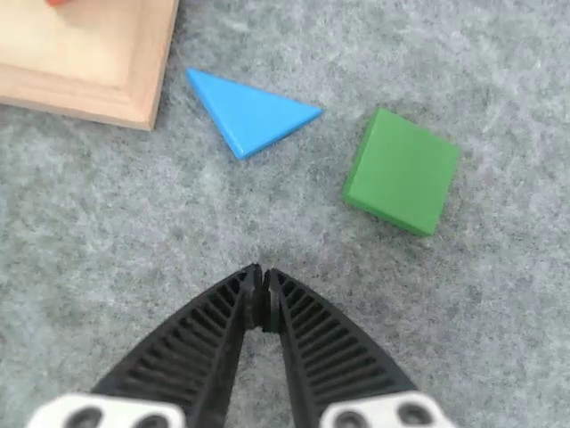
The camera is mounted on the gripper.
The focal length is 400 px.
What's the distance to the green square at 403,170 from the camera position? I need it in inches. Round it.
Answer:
6 inches
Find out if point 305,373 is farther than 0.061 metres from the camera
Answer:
yep
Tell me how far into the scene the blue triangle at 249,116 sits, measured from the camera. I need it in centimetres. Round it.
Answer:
14 centimetres
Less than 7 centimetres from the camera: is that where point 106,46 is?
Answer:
nope
